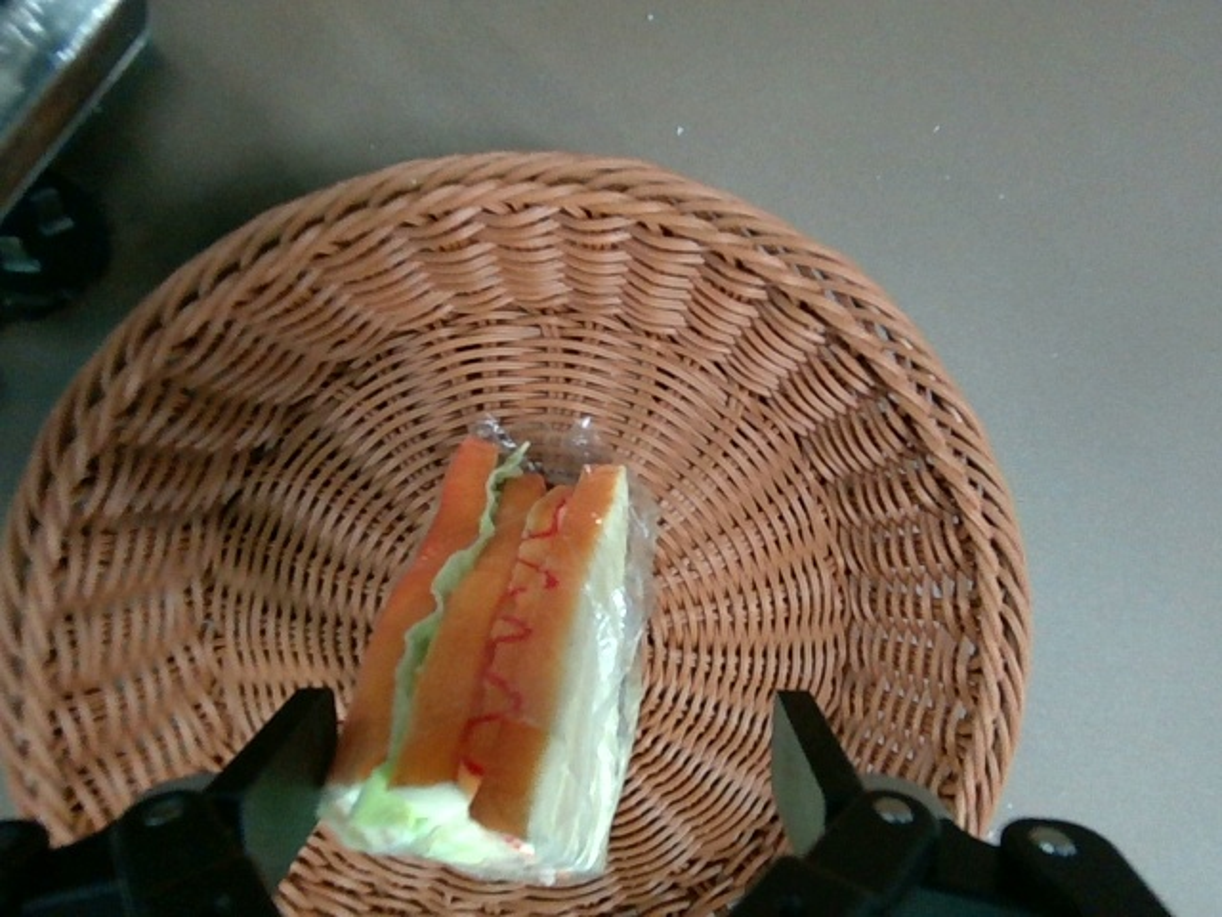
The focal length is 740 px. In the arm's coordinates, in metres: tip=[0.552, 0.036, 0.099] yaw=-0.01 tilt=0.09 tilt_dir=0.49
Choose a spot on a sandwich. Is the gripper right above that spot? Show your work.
Sandwich: at (501, 660)
Going straight down, the gripper lands at: (561, 705)
Gap right in the image ~ -0.012 m
Gap up in the image ~ 0.014 m
Image right, in the arm's axes = (cos(yaw), sin(yaw)) = (cos(-0.01), sin(-0.01)) = (1.000, -0.010)
Image up, in the arm's axes = (-sin(yaw), cos(yaw)) = (0.010, 1.000)
Move = gap right * image right + gap up * image up = -0.012 * (1.000, -0.010) + 0.014 * (0.010, 1.000) = (-0.012, 0.014) m
New position = tip + move = (0.552, 0.036) + (-0.012, 0.014) = (0.540, 0.050) m
Distance to move = sqrt((-0.012)**2 + 0.014**2) = 0.018 m
Lined up (within 0.02 m)? 0.018 < 0.02, so yes
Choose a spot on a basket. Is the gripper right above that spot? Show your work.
Basket: at (802, 383)
Going straight down, the gripper lands at: (561, 705)
Gap right in the image ~ 0.076 m
Gap up in the image ~ 0.069 m
Image right, in the arm's axes = (cos(yaw), sin(yaw)) = (cos(-0.01), sin(-0.01)) = (1.000, -0.010)
Image up, in the arm's axes = (-sin(yaw), cos(yaw)) = (0.010, 1.000)
Move = gap right * image right + gap up * image up = 0.076 * (1.000, -0.010) + 0.069 * (0.010, 1.000) = (0.077, 0.068) m
New position = tip + move = (0.552, 0.036) + (0.077, 0.068) = (0.629, 0.104) m
Distance to move = sqrt(0.077**2 + 0.068**2) = 0.103 m
Lined up (within 0.02 m)? 0.103 >= 0.02, so no
